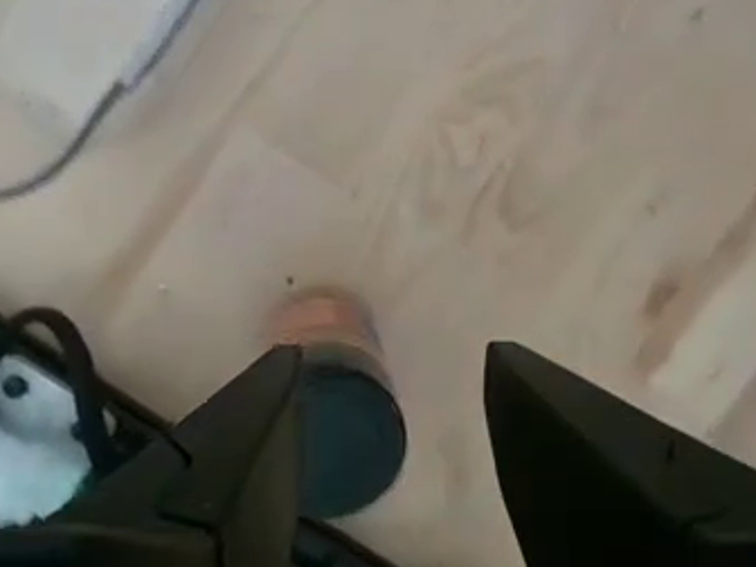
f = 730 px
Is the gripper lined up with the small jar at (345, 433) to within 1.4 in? no
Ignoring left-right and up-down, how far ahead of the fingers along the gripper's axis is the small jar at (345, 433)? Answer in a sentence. Along the gripper's pointing direction, the small jar at (345, 433) lies ahead of the fingertips by 2.6 in.
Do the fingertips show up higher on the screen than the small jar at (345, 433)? Yes.
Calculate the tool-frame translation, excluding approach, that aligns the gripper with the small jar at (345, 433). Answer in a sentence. Aligning the claw with the small jar at (345, 433) in the end effector's frame takes 0.2 in left and 2.3 in down.
